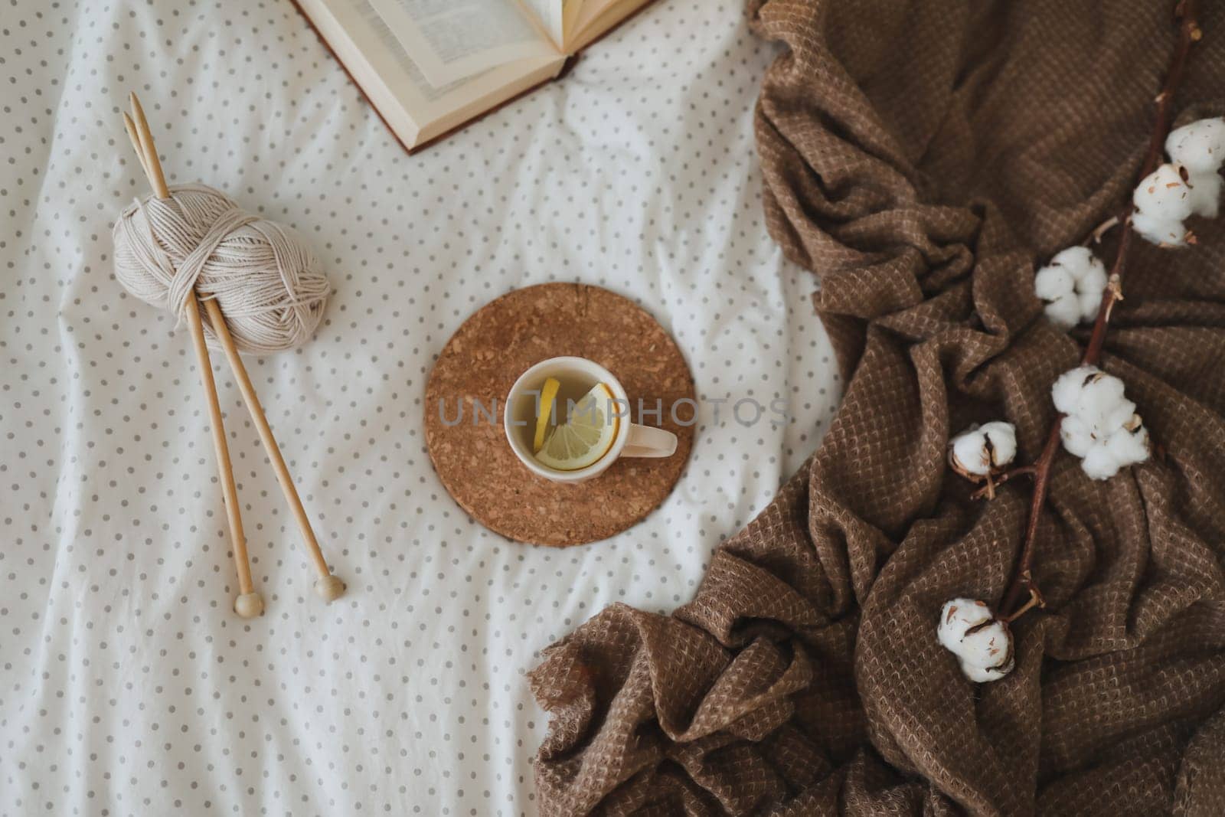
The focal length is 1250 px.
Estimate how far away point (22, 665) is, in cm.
78.7
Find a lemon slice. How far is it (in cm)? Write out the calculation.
Location: (582, 433)
Edges: (553, 468), (612, 391)
Span in the image = √((612 - 553)² + (468 - 391)²) = 97 px
Real span ≈ 6.3 cm
Depth = focal length × real span / span in the image = 1250 × 6.3 / 97 = 81.2 cm
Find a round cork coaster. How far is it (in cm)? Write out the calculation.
Location: (491, 382)
Edges: (457, 500), (653, 318)
Span in the image = √((653 - 457)² + (500 - 318)²) = 267 px
Real span ≈ 18.1 cm
Depth = focal length × real span / span in the image = 1250 × 18.1 / 267 = 84.7 cm
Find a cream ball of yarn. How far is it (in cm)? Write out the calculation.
Location: (222, 267)
Edges: (119, 218), (322, 314)
Span in the image = √((322 - 119)² + (314 - 218)²) = 225 px
Real span ≈ 14.4 cm
Depth = focal length × real span / span in the image = 1250 × 14.4 / 225 = 80.0 cm
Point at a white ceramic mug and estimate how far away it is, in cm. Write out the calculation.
Location: (573, 390)
Edges: (506, 396), (675, 447)
Span in the image = √((675 - 506)² + (447 - 396)²) = 177 px
Real span ≈ 11.3 cm
Depth = focal length × real span / span in the image = 1250 × 11.3 / 177 = 79.8 cm
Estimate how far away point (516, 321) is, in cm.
85.7
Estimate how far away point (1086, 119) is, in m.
0.897
